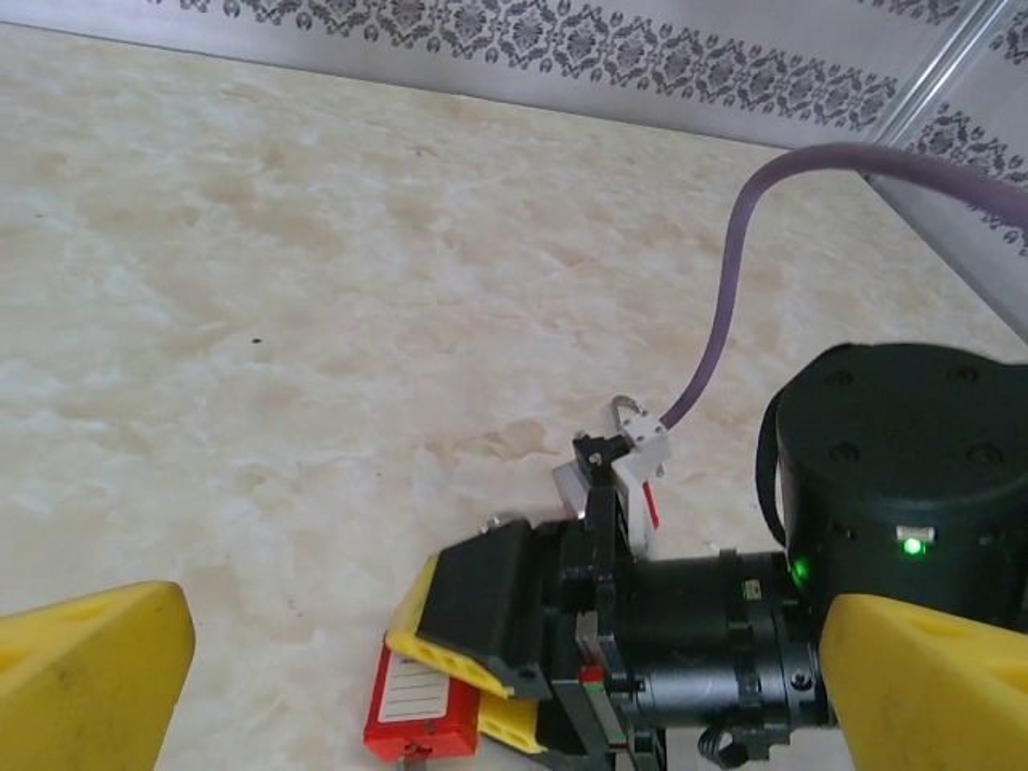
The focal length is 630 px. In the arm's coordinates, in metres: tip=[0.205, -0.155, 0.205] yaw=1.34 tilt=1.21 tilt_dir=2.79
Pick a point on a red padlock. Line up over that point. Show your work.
Red padlock: at (421, 707)
Going straight down, the gripper lands: below the picture
Gap right in the picture ≈ 0.016 m
Gap up in the picture ≈ 0.031 m
Picture right, in the arm's axes = (cos(yaw), sin(yaw)) = (cos(1.34), sin(1.34)) = (0.229, 0.973)
Picture up, in the arm's axes = (-sin(yaw), cos(yaw)) = (-0.973, 0.229)
Move = gap right · picture right + gap up · picture up = 0.016 · (0.229, 0.973) + 0.031 · (-0.973, 0.229) = (-0.026, 0.023) m
Target = tip + move = (0.205, -0.155) + (-0.026, 0.023) = (0.179, -0.132) m
Distance to move = √((-0.026)² + 0.023²) = 0.035 m
Lined up already (within 0.02 m)? 0.035 ≥ 0.02, so no
